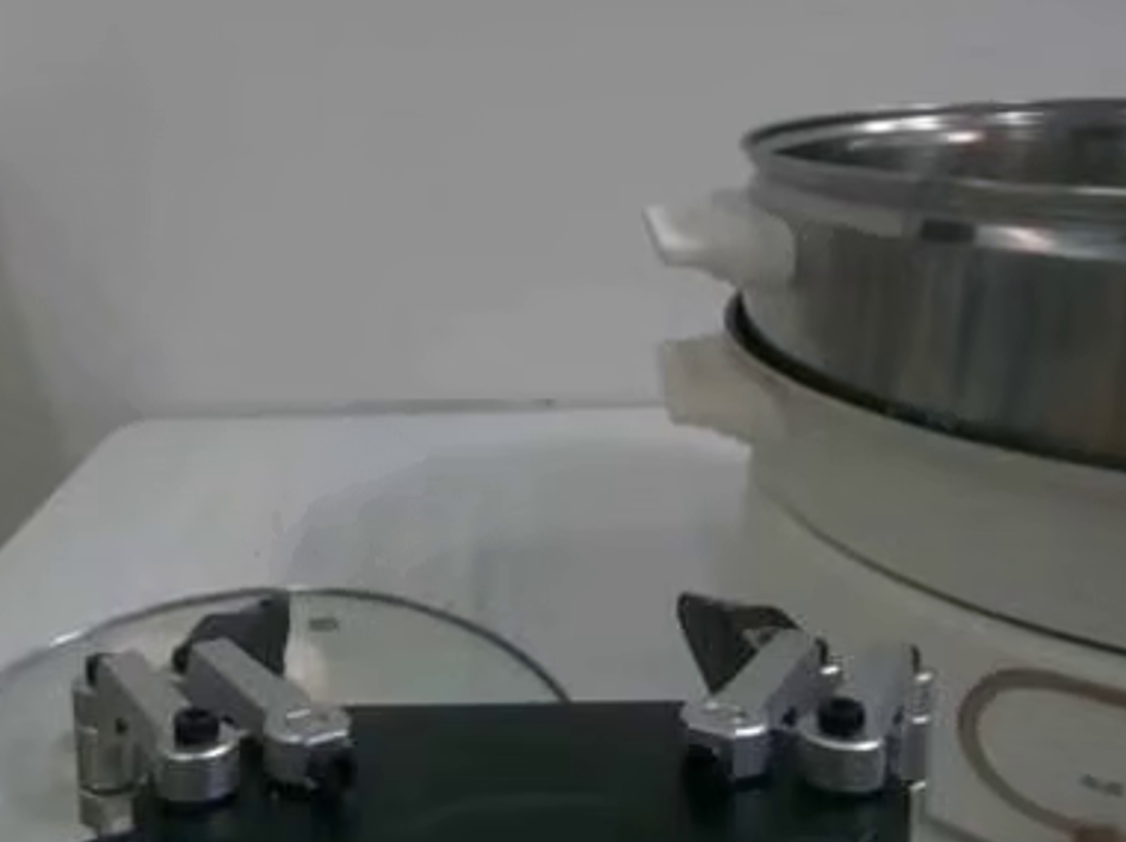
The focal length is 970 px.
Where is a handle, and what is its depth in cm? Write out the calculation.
Location: (719, 237)
Edge pixels: (651, 239), (793, 239)
Size in pixels = 793 - 651 = 142 px
True size ≈ 4.9 cm
Depth = focal length × true size / size in pixels = 970 × 4.9 / 142 = 33.5 cm
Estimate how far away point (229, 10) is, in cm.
64.6
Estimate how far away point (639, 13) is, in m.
0.629
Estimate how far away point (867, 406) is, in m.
0.300
